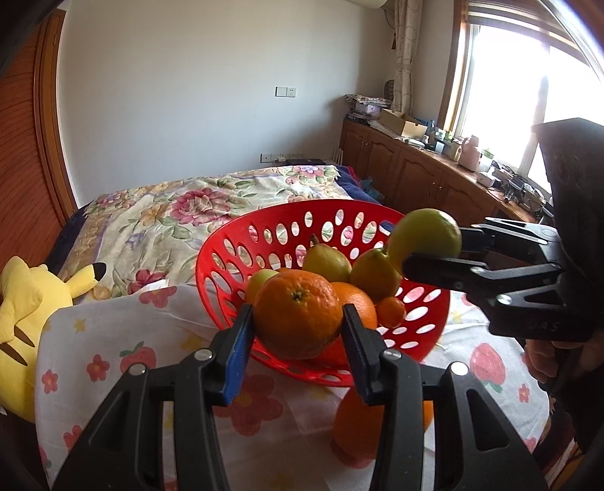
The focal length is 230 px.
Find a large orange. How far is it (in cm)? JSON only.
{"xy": [296, 307], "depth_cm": 9.8}
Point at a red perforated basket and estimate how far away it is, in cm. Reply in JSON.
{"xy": [267, 237], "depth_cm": 29.4}
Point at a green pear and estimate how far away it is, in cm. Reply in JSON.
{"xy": [324, 260], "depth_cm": 26.1}
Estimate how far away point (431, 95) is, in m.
1.351
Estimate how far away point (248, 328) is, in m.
0.099
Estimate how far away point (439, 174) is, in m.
1.177
